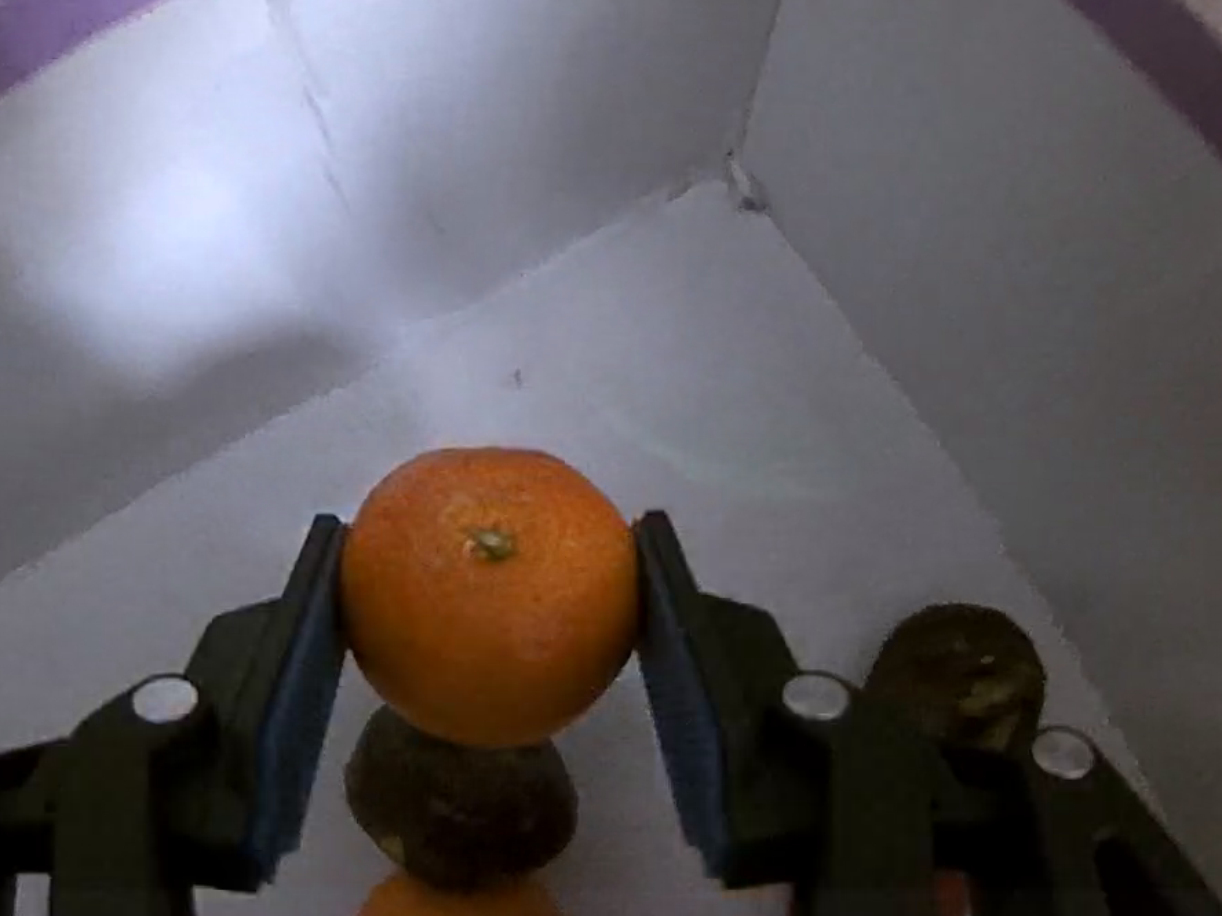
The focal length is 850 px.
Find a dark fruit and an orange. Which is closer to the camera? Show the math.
Dark fruit: pixel (464, 820), depth ≈ 12.1 cm
Orange: pixel (487, 577), depth ≈ 10.0 cm
Compare the depths: 10.0 < 12.1
Answer: orange
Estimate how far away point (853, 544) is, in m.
0.167
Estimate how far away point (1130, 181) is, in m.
0.098
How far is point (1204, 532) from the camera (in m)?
0.109
